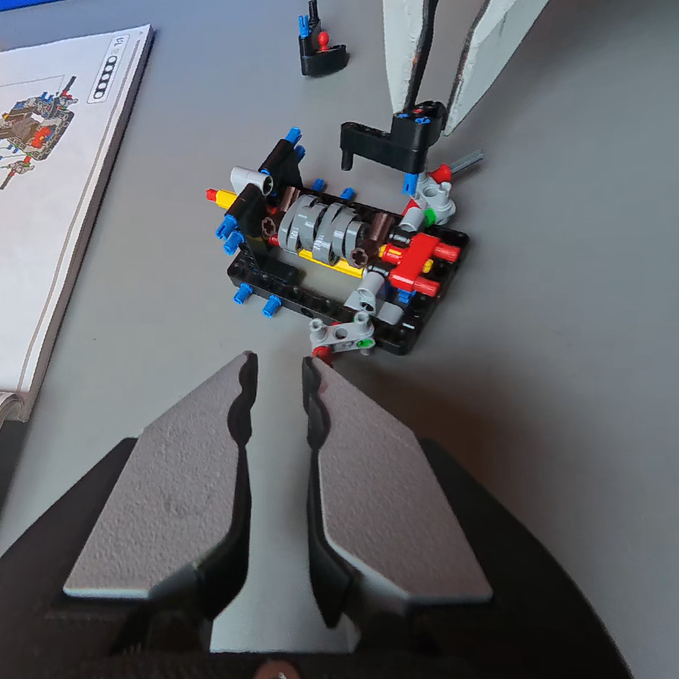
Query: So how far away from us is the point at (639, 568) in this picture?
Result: approx. 13.2 cm
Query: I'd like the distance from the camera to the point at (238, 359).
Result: approx. 12.3 cm
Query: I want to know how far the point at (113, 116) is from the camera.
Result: approx. 25.3 cm
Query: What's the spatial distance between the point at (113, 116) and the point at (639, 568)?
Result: approx. 32.7 cm
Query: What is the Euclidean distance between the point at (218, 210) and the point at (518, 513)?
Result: approx. 18.9 cm
